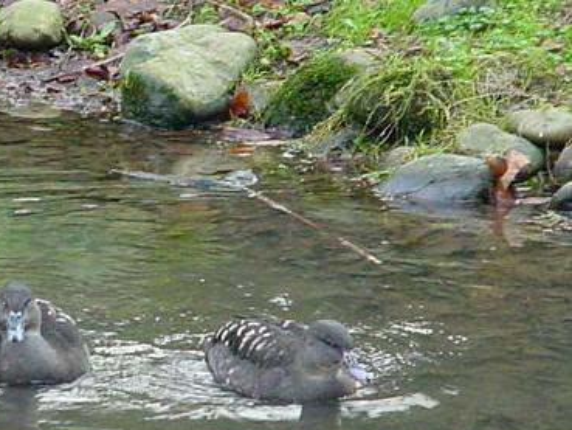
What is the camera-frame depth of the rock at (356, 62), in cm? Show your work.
Opposite edges: (339, 56), (379, 56)
Physical size across the line of sight ≈ 32.4 cm
Size in the image = 379 − 339 = 40 px
Focal length ≈ 1810 px
Distance = focal length × physical size / size in the image = 1810 × 32.4 / 40 = 1466.1 cm
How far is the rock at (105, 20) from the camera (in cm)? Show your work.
Opposite edges: (88, 20), (119, 20)
Physical size across the line of sight ≈ 31.7 cm
Size in the image = 119 − 88 = 31 px
Distance = focal length × physical size / size in the image = 1810 × 31.7 / 31 = 1850.9 cm
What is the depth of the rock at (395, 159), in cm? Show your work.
Opposite edges: (379, 166), (415, 147)
Physical size across the line of sight ≈ 30.0 cm
Size in the image = √((415 − 379)² + (166 − 147)²) = 41 px
Distance = focal length × physical size / size in the image = 1810 × 30.0 / 41 = 1324.4 cm
